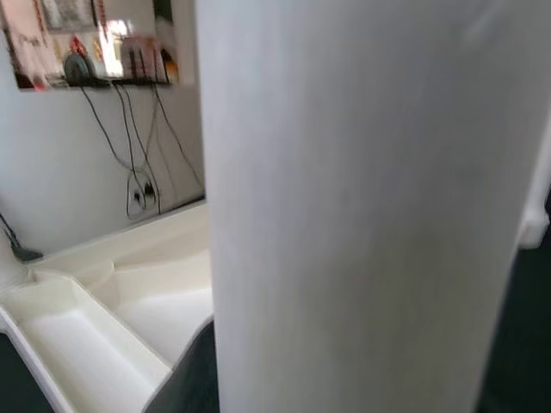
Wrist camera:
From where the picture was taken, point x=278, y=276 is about 2.8 inches away.
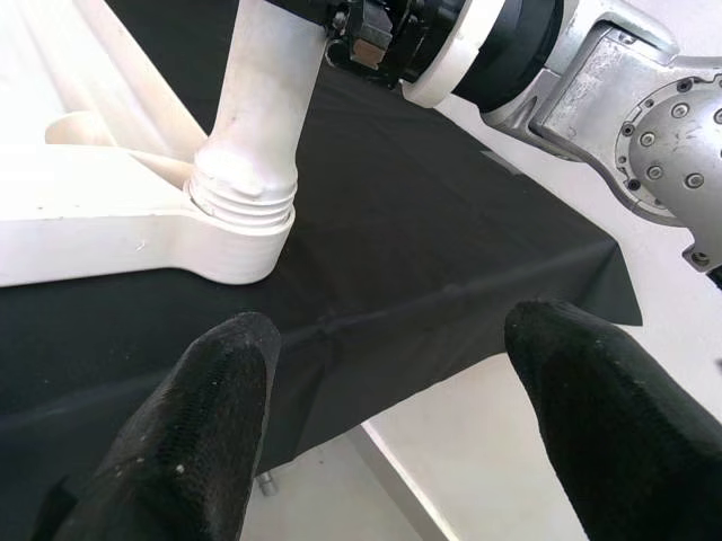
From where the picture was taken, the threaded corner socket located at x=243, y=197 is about 9.2 inches away.
